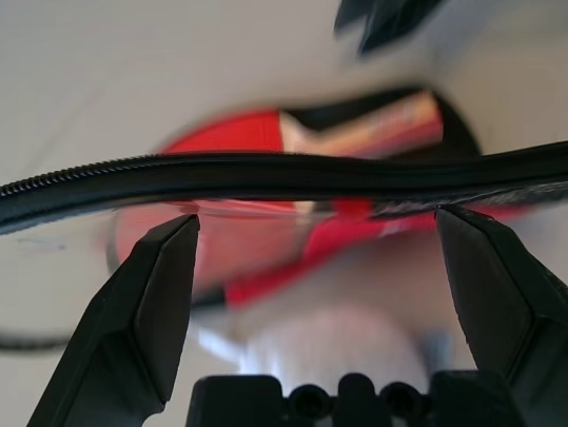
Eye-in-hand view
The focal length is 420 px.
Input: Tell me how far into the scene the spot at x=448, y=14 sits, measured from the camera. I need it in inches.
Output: 14 in.
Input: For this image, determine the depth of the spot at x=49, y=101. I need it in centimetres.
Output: 47 cm.
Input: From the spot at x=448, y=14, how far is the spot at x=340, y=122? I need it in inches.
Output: 6 in.
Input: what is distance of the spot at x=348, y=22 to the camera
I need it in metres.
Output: 0.36 m.
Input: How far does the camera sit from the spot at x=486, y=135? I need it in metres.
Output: 0.27 m.
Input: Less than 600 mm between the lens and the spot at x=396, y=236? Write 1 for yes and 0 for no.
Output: 1
